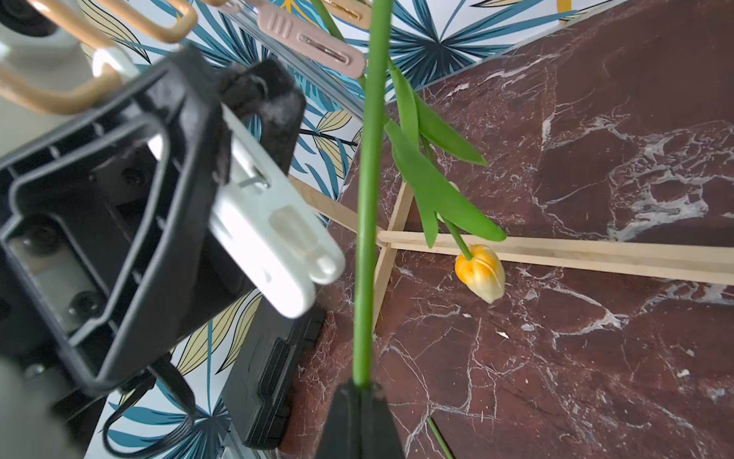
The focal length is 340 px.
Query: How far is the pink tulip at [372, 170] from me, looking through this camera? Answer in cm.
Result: 8.0
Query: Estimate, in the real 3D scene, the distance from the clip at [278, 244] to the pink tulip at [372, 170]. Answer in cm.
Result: 2.7
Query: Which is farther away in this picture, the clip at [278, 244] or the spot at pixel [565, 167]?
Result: spot at pixel [565, 167]
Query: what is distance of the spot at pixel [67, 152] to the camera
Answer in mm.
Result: 81
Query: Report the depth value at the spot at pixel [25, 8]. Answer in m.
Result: 0.109
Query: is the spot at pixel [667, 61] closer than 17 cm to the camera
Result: no
